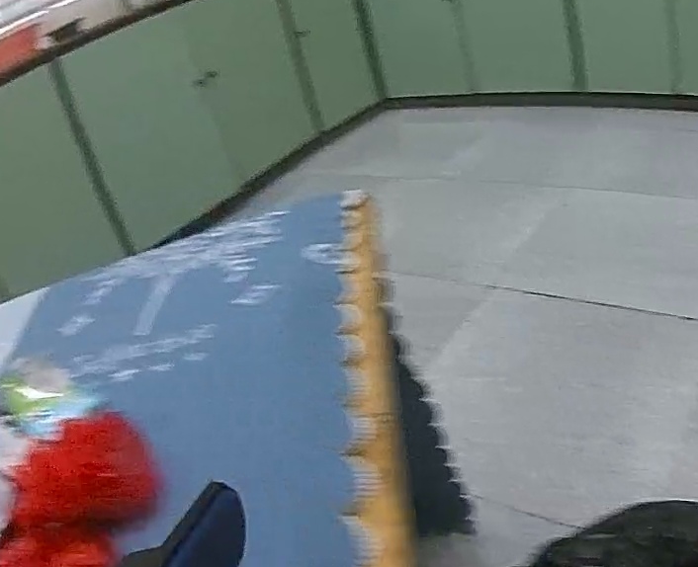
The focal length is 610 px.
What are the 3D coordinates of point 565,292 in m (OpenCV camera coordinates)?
(0.440, 0.018, 1.189)

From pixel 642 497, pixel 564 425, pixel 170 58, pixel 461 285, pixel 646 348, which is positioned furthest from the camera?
pixel 170 58

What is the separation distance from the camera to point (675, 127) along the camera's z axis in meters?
1.740

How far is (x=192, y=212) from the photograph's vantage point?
2054 mm

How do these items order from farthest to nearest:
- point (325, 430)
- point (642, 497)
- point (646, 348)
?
point (646, 348)
point (642, 497)
point (325, 430)

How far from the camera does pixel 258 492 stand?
278mm

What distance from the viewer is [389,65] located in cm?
260.2

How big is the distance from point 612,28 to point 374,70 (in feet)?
3.652

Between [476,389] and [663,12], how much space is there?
1.533 m

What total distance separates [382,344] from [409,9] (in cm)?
232.1

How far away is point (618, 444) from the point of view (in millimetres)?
832

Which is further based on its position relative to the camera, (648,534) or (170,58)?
(170,58)

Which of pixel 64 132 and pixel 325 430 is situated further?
pixel 64 132

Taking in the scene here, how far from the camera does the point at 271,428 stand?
1.030ft

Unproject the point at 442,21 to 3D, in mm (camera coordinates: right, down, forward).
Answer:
(340, -1075, 2302)

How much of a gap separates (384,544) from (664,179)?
60.71 inches

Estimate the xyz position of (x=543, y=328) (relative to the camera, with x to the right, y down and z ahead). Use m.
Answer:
(0.371, 0.086, 1.122)

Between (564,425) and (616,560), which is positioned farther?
(564,425)

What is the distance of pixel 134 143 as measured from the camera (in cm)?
184.5

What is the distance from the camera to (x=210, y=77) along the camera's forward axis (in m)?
2.008

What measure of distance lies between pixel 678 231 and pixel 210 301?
1.175 metres

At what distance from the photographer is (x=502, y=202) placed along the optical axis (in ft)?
5.260

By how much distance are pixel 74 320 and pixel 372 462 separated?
13.69 inches
